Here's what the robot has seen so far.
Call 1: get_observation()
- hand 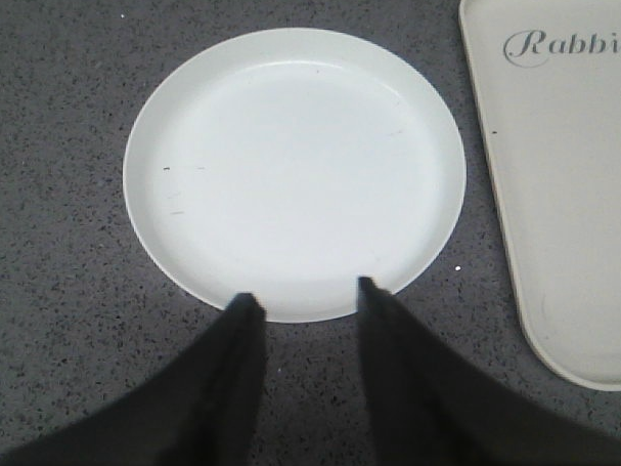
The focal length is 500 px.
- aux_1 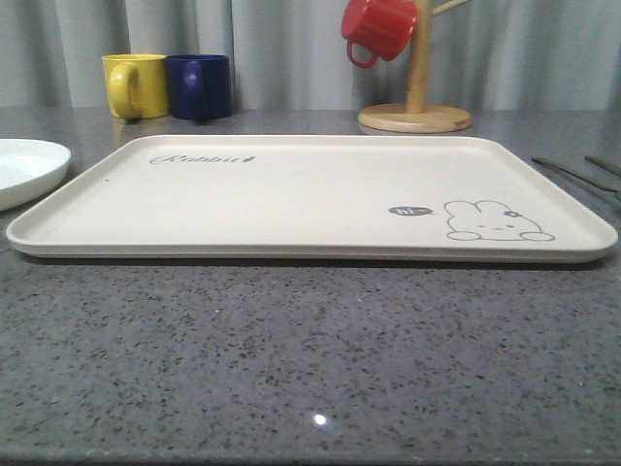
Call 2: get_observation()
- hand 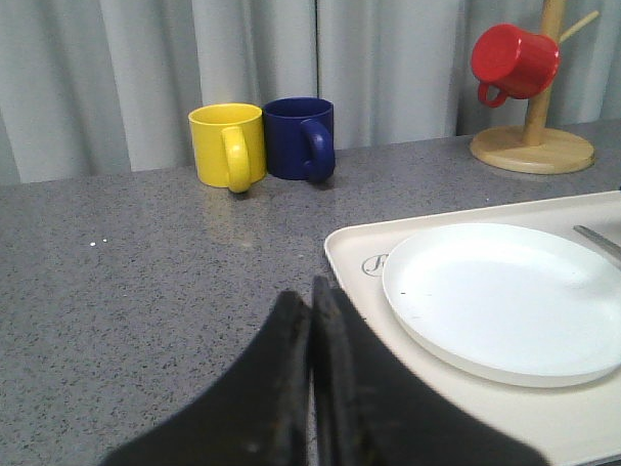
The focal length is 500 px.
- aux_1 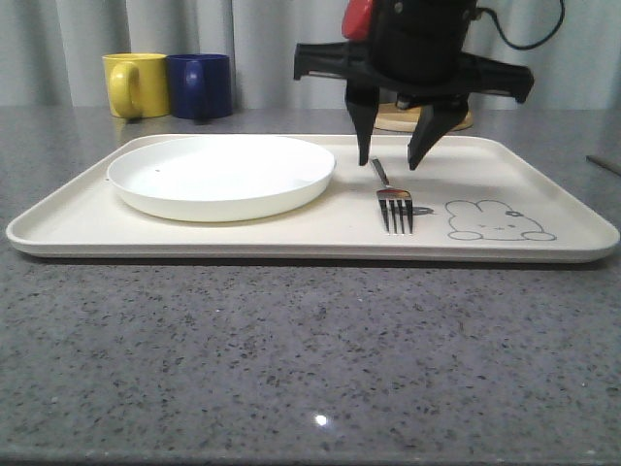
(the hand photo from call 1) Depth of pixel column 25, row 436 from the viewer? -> Looks like 0.236 metres.
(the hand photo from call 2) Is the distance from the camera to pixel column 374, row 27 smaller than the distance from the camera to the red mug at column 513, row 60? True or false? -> False.
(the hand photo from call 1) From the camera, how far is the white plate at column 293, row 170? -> Close to 0.292 metres.
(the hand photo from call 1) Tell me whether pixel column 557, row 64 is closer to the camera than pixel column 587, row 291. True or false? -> False.
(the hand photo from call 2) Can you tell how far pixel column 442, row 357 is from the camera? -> 0.344 metres, roughly.
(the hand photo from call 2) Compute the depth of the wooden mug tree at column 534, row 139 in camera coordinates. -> That's 0.646 metres.
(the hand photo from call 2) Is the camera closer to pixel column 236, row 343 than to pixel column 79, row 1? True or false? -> True.
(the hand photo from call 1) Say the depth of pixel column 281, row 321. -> Roughly 0.244 metres from the viewpoint.
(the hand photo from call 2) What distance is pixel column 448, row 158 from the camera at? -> Close to 0.656 metres.
